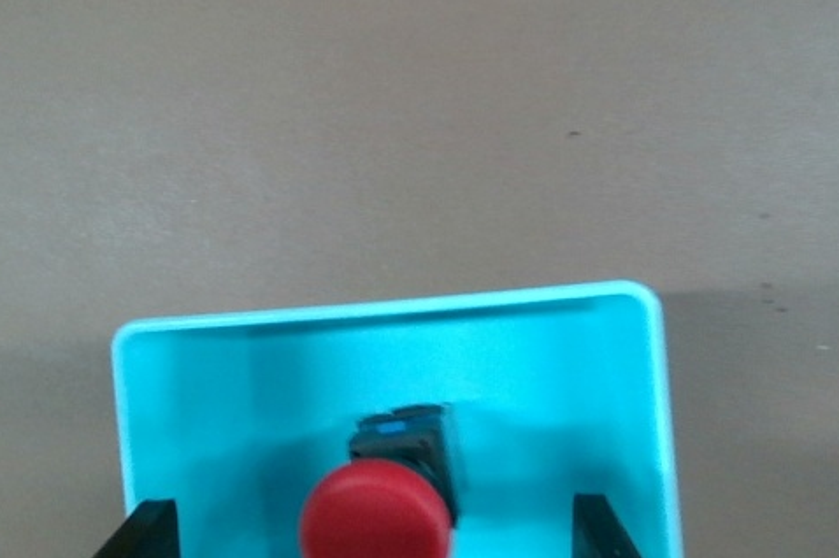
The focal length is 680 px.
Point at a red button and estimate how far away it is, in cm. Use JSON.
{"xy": [374, 525], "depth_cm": 16.2}
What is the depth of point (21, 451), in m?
0.26
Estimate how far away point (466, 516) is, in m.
0.24
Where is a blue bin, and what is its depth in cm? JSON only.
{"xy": [237, 406], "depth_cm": 22.7}
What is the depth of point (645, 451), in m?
0.18
